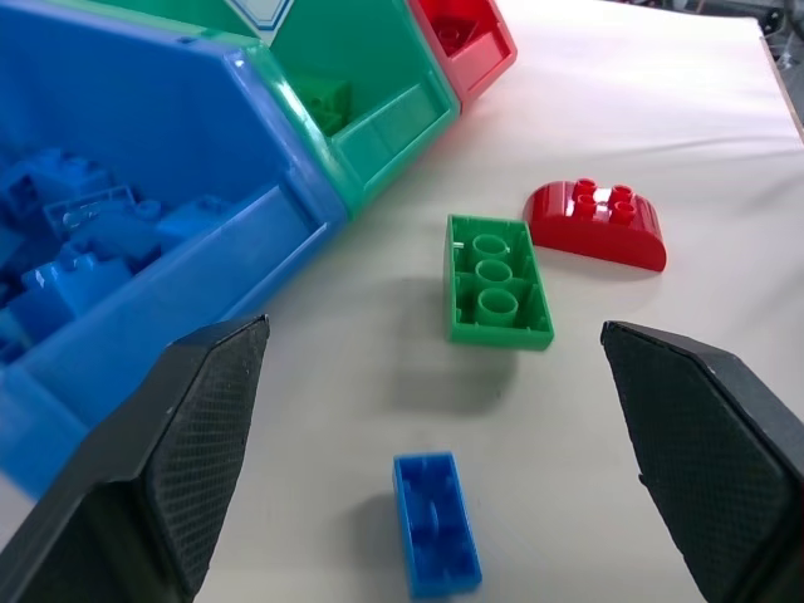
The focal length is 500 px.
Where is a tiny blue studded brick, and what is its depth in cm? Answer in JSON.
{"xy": [435, 523], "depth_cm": 12.2}
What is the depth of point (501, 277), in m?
0.180
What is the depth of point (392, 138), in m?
0.216
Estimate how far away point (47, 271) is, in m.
0.128
